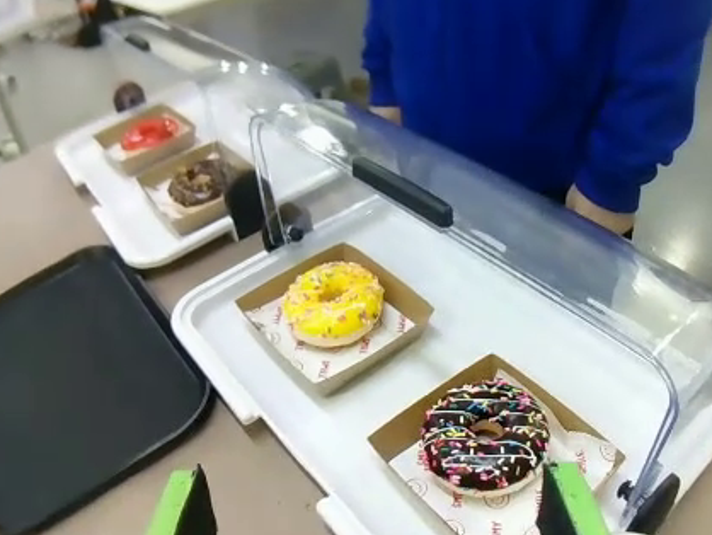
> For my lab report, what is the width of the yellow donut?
Approx. 9.1 cm.
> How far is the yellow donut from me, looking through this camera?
Approx. 54.1 cm.
